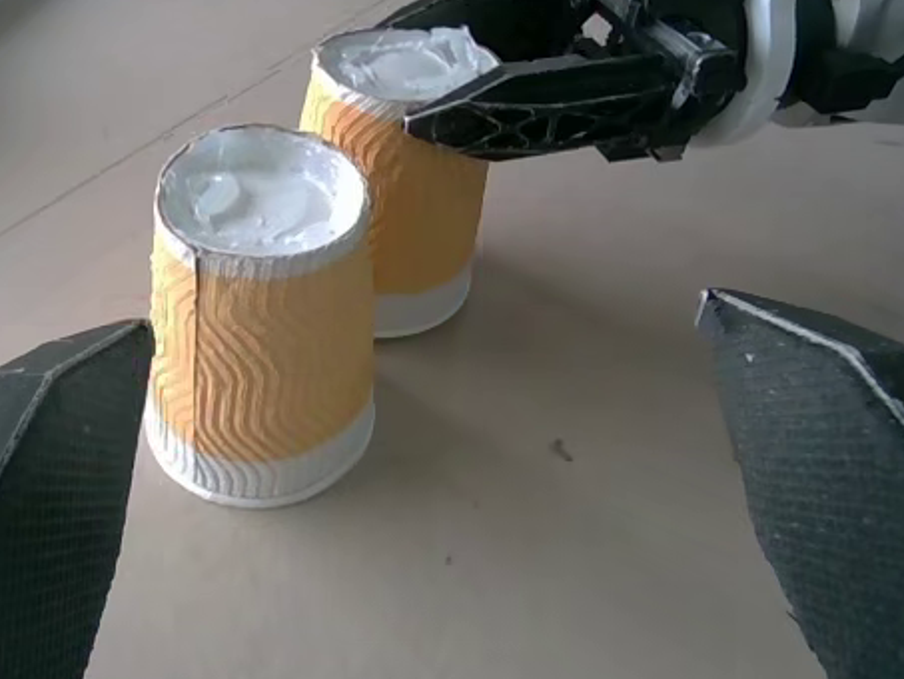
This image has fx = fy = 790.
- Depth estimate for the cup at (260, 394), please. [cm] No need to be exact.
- 20 cm
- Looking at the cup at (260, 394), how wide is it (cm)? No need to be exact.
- 6 cm
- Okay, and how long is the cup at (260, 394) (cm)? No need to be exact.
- 10 cm
